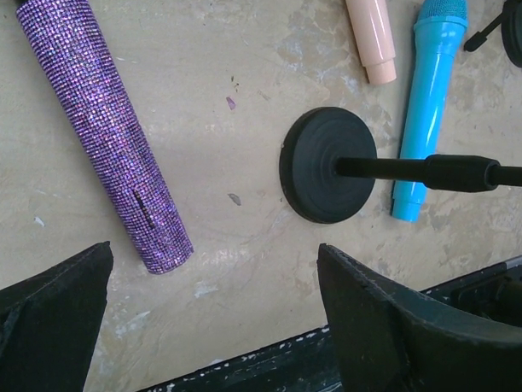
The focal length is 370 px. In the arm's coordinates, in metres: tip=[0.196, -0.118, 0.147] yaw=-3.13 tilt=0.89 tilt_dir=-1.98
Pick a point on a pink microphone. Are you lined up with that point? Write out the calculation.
Pink microphone: at (370, 28)
Going straight down, the gripper lands at: (148, 219)
Error right in the image ≈ 0.206 m
Error up in the image ≈ 0.164 m
Image right, in the arm's axes = (cos(yaw), sin(yaw)) = (cos(-3.13), sin(-3.13)) = (-1.000, -0.012)
Image up, in the arm's axes = (-sin(yaw), cos(yaw)) = (0.012, -1.000)
Move = error right × image right + error up × image up = 0.206 × (-1.000, -0.012) + 0.164 × (0.012, -1.000) = (-0.204, -0.166) m
New position = tip + move = (0.196, -0.118) + (-0.204, -0.166) = (-0.008, -0.284) m
Distance to move = √((-0.204)² + (-0.166)²) = 0.263 m
Lined up (within 0.02 m)? 0.263 ≥ 0.02, so no
